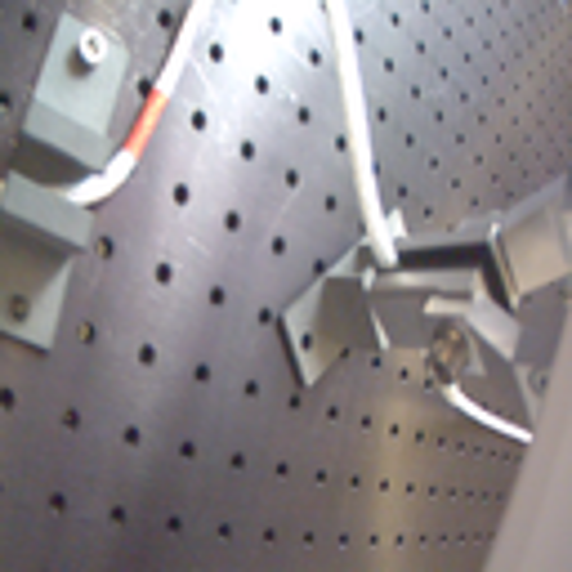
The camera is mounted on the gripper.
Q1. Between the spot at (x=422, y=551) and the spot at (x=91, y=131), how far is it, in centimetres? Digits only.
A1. 26.4

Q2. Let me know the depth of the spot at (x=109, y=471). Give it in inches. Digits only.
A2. 6.4

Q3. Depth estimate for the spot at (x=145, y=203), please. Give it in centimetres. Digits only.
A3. 17.0

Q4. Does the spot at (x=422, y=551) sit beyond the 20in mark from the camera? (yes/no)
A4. no

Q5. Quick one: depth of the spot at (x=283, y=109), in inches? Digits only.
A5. 8.1

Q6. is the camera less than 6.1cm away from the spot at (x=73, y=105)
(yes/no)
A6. no

